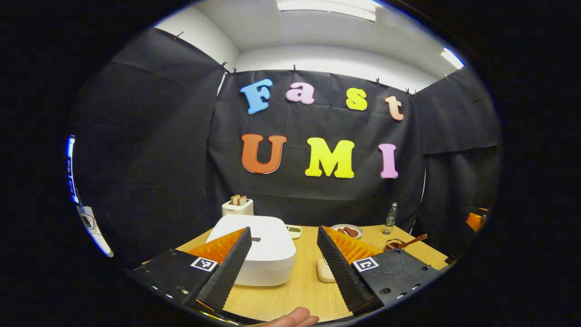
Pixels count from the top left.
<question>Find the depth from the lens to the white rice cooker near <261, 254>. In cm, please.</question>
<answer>26.5</answer>
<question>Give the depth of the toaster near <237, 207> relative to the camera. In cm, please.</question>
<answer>63.9</answer>
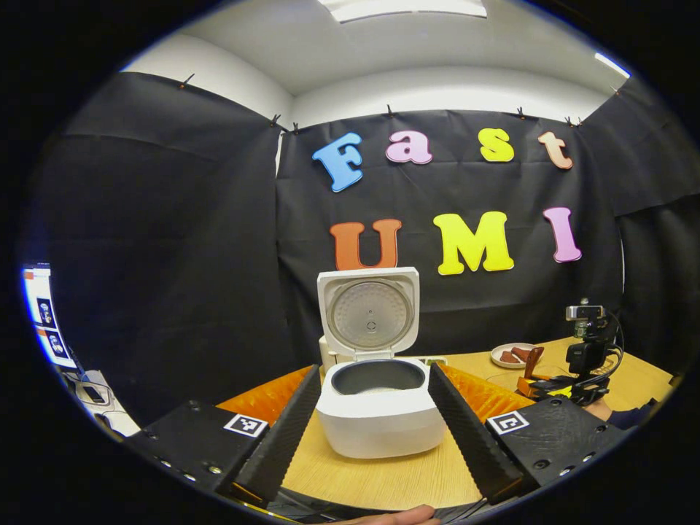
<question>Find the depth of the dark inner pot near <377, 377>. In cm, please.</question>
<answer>49.8</answer>
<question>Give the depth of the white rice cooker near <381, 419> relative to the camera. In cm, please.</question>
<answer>25.3</answer>
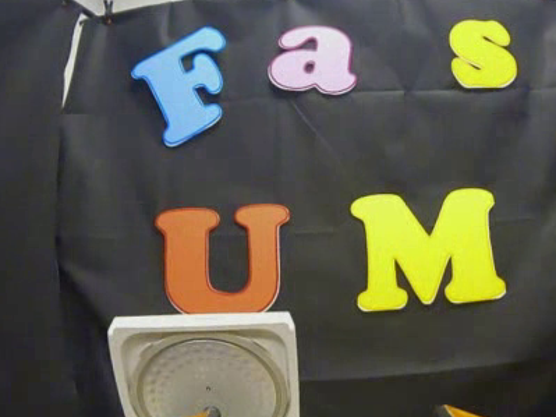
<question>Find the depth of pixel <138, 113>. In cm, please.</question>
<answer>111.8</answer>
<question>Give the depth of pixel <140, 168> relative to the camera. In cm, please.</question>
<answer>108.3</answer>
